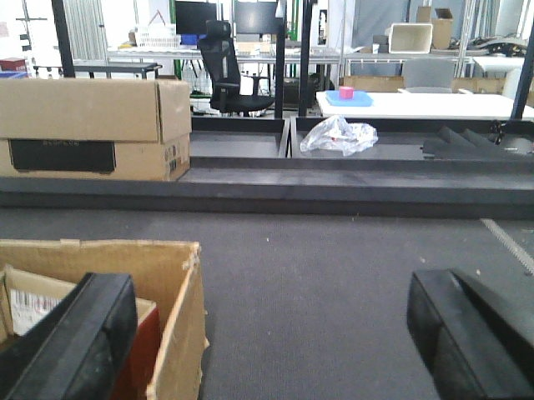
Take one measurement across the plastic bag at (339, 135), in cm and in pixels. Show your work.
True size ≈ 26.6 cm
Edges: (309, 132), (377, 140)
Apparent size = √((377 - 309)² + (140 - 132)²) = 68 px
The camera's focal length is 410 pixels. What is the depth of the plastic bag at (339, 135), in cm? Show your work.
Distance from the camera = focal length · true size / apparent size = 410 · 26.6 / 68 = 160.4 cm
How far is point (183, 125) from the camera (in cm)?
107.2
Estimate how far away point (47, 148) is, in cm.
93.3
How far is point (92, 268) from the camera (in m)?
0.48
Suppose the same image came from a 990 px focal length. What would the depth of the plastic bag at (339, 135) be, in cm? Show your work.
Distance from the camera = focal length · true size / apparent size = 990 · 26.6 / 68 = 387.3 cm
